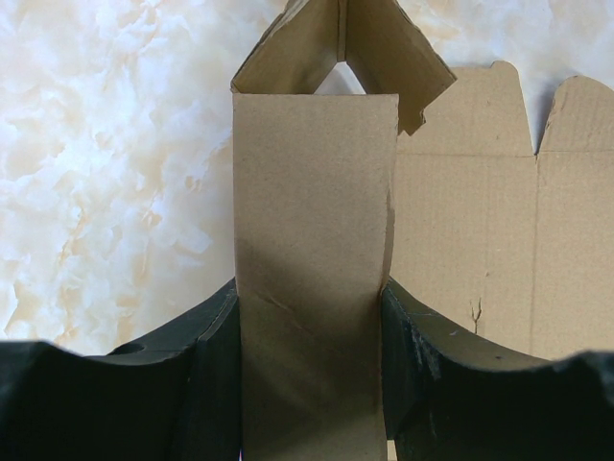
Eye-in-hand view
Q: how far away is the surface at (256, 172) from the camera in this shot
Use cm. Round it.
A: 11 cm.
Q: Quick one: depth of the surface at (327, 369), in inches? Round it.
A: 5 in.
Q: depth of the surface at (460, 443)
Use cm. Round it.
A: 6 cm.
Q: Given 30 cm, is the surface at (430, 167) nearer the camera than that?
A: Yes.
